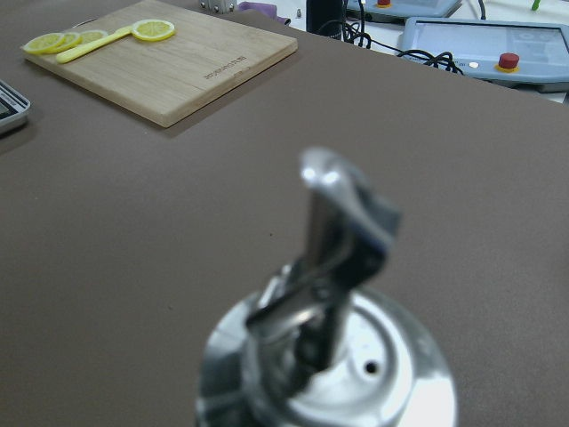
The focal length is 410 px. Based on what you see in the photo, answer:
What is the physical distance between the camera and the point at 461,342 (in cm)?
25.8

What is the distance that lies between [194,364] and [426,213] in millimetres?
215

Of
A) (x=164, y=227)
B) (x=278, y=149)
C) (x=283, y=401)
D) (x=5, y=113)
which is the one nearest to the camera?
(x=283, y=401)

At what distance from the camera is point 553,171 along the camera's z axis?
0.37m

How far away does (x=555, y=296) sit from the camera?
27.9 cm

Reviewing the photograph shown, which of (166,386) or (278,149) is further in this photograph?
(278,149)

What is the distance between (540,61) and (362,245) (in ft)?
2.35

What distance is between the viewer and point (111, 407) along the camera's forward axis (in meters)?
0.24

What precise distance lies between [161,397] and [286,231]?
0.490 feet

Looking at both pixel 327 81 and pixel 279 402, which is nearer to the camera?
pixel 279 402

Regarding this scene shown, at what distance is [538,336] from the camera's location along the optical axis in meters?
0.26

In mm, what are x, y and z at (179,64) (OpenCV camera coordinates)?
(-136, -189, 526)

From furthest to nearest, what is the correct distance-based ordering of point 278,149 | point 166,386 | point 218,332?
point 278,149 → point 166,386 → point 218,332

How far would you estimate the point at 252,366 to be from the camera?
0.521 ft

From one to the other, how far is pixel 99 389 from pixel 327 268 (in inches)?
7.66

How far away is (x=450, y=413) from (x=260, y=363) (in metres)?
0.13

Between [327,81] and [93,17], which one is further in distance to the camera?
[93,17]

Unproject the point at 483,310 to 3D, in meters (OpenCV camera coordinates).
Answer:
(0.132, 0.065, 0.274)

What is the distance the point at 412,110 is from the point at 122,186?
1.028ft

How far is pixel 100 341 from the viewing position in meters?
0.27

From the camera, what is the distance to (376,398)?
0.15m

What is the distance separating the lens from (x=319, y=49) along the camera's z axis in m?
0.58

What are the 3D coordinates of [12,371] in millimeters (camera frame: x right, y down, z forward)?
(-172, 100, 258)
